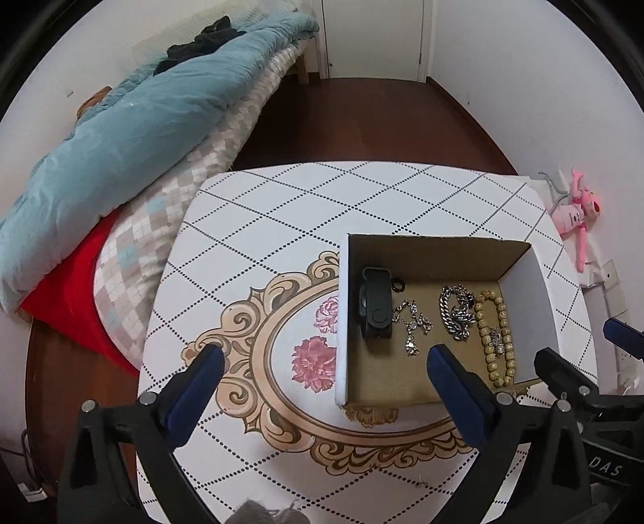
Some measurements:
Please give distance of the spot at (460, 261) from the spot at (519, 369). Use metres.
~0.123 m
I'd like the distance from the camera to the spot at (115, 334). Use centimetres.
~23.1 cm
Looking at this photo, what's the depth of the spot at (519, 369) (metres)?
~0.165 m
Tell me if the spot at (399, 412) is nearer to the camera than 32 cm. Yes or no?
yes
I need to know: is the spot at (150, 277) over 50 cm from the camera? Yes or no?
no
